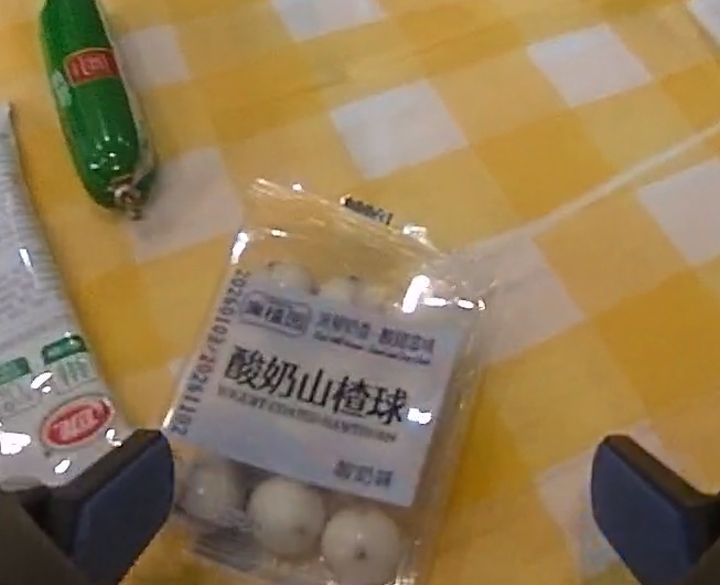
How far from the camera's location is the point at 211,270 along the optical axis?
202 mm

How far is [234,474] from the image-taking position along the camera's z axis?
162mm

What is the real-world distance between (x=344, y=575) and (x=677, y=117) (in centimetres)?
15.5

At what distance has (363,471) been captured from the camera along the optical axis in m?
0.158

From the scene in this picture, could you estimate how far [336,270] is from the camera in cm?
18.2

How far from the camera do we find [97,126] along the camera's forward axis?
20.2 centimetres

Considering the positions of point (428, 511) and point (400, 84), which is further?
point (400, 84)

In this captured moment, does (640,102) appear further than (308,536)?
Yes

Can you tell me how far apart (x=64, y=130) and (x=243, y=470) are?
0.107 metres

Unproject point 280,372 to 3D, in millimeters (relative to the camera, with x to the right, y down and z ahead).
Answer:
(-16, 16, 167)

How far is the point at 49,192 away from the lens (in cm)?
21.5

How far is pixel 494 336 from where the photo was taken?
0.624 feet

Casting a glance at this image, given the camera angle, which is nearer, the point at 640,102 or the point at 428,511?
the point at 428,511

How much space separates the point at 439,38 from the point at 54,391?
148mm

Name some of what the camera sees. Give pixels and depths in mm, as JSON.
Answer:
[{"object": "green sausage", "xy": [94, 99], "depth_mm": 206}]

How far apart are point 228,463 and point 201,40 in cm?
13.8

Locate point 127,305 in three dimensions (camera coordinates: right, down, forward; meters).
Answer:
(-0.057, 0.003, 0.198)

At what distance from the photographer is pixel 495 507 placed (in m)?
0.170
